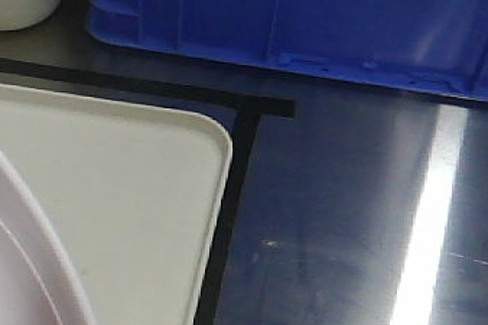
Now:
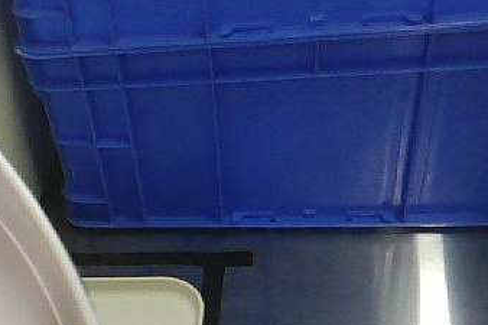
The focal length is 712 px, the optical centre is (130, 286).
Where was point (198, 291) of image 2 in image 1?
[228, 134]
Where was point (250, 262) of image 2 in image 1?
[290, 112]
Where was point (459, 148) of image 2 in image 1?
out of view
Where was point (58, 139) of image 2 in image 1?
out of view
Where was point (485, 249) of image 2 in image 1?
out of view
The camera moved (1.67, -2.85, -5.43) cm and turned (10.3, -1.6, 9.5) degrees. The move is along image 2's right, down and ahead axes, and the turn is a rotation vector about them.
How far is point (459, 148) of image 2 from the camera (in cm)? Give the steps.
Same point in image 1: out of view, so can't triangulate
Depth: about 49.9 cm
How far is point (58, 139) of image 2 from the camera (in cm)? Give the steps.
Same point in image 1: out of view, so can't triangulate
Depth: about 56.0 cm
